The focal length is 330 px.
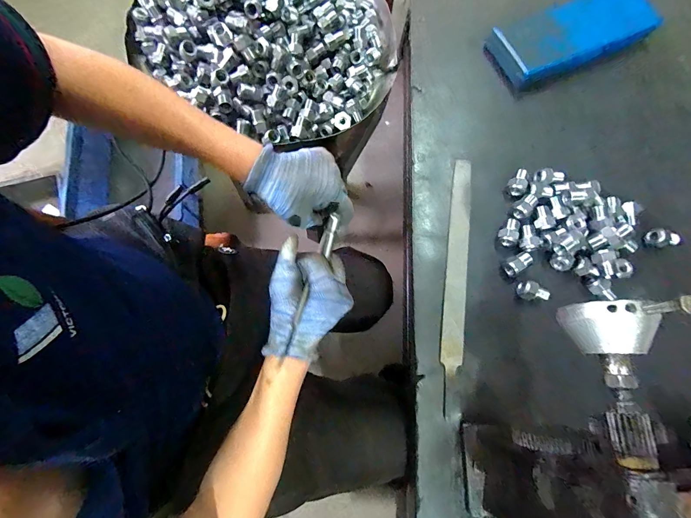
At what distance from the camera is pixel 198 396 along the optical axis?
0.403m

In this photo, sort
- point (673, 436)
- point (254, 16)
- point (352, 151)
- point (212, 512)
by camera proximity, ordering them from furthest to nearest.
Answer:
1. point (352, 151)
2. point (254, 16)
3. point (673, 436)
4. point (212, 512)

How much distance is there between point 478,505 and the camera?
321mm

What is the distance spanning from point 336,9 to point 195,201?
661 millimetres

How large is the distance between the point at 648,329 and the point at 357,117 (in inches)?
15.56

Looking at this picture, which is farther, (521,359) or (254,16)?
(254,16)

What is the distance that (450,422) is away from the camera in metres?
0.343

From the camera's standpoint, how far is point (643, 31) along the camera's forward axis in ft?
1.570

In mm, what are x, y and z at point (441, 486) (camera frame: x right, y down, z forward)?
(97, 229, 333)

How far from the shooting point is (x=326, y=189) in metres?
0.336

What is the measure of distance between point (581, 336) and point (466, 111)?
356 millimetres

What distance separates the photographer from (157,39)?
1.522 feet

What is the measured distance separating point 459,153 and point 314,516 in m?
0.915

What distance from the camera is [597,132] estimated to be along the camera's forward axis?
44.8 cm

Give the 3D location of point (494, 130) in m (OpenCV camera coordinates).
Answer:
(0.200, -0.173, 0.443)

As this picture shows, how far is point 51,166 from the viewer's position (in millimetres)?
1040

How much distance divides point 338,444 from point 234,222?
2.471ft

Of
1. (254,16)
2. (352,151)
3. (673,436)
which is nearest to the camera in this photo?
(673,436)

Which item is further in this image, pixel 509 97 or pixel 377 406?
pixel 509 97

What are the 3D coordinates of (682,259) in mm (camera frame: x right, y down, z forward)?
(425, 0, 416)

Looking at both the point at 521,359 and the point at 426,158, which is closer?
the point at 521,359

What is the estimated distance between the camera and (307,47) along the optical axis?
47.2cm

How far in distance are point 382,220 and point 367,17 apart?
0.578m
